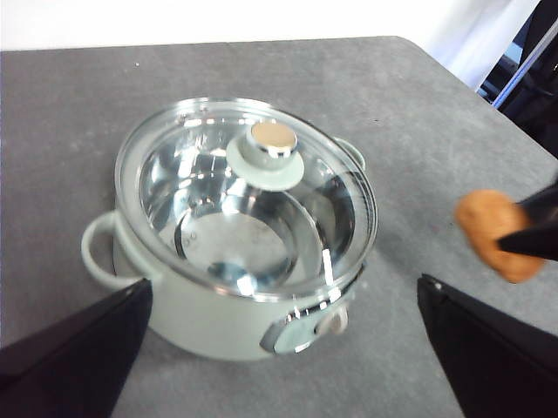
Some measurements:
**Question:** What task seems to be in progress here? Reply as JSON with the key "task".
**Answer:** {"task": "moving an orange-brown, food-like item near a lidded pot, possibly to put it in or to set it down"}

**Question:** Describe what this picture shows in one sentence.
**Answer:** A pale green pot with a clear glass lid sits on a dark grey surface, while a blurry orange-brown item is seen at the right by dark gripper tips.

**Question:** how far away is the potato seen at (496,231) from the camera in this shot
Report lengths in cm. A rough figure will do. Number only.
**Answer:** 30

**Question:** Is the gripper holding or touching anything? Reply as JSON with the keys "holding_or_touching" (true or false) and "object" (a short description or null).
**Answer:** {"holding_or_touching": true, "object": "blurry orange-brown lumpy item"}

